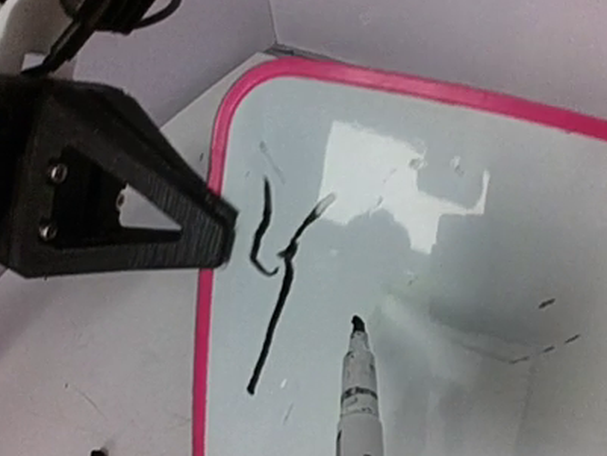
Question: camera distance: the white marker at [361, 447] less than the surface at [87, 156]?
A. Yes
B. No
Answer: A.

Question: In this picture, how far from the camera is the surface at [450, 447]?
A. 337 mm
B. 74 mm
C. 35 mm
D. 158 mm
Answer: D.

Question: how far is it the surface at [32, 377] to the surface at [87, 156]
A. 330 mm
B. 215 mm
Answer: A.

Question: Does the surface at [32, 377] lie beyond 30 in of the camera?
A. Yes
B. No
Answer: B.

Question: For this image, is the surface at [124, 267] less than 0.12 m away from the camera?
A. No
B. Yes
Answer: A.

